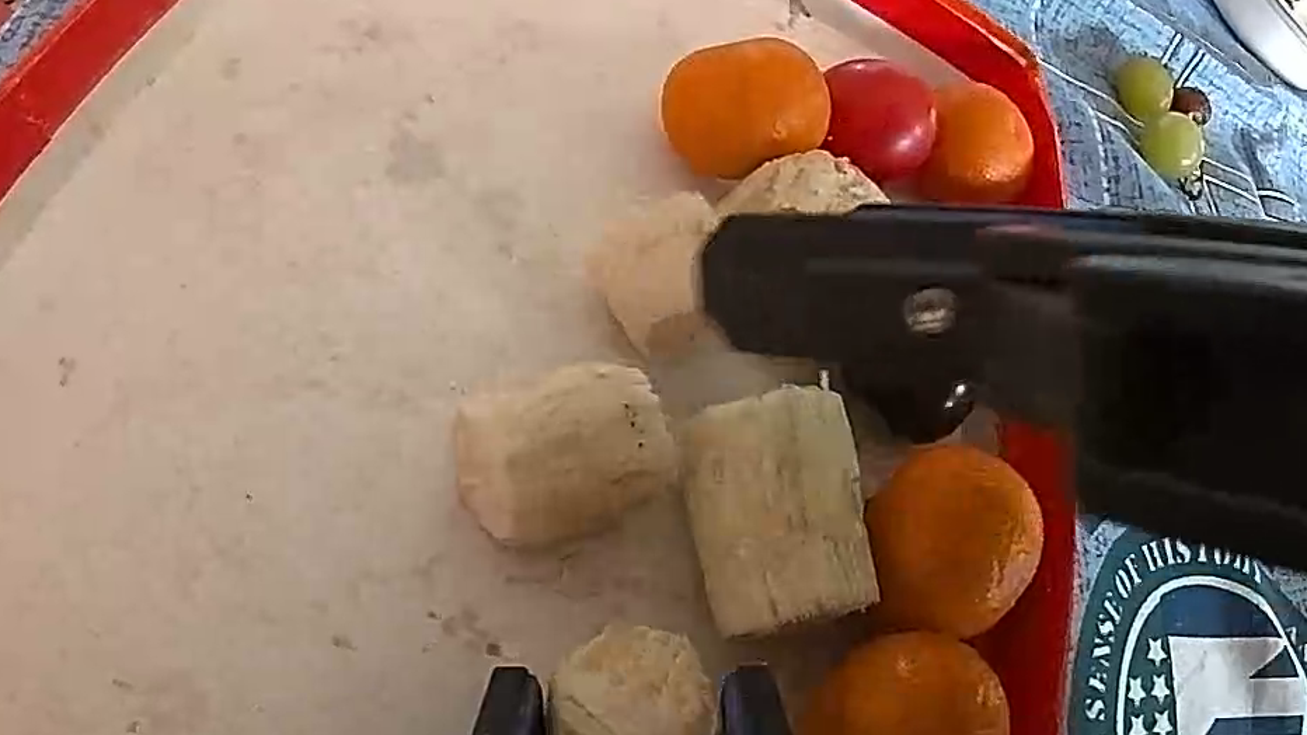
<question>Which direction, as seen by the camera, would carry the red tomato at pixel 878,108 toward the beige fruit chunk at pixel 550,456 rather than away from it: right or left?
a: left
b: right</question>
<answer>a</answer>
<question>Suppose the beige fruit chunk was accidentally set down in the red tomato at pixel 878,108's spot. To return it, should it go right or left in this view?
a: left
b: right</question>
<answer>a</answer>
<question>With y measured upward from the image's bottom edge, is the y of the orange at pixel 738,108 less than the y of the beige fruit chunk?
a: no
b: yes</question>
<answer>a</answer>
